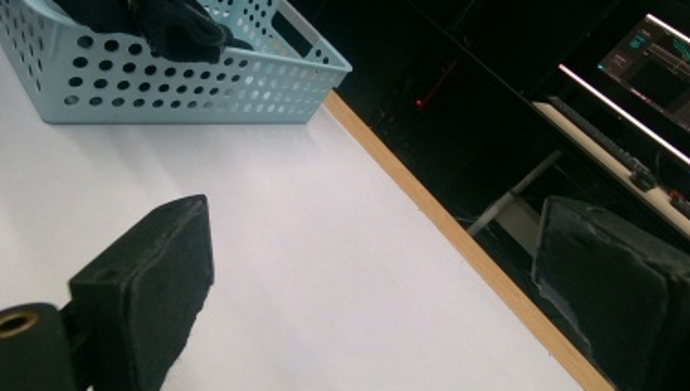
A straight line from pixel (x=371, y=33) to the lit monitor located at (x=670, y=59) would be 984 millimetres long.
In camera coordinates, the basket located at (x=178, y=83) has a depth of 306 millimetres.
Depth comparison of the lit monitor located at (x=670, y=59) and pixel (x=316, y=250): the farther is the lit monitor located at (x=670, y=59).
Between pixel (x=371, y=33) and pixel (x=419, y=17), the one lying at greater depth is pixel (x=371, y=33).
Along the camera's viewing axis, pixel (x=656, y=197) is 1137 millimetres out.
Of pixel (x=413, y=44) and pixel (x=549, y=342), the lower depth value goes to pixel (x=549, y=342).
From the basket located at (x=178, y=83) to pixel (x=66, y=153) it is 94 millimetres.
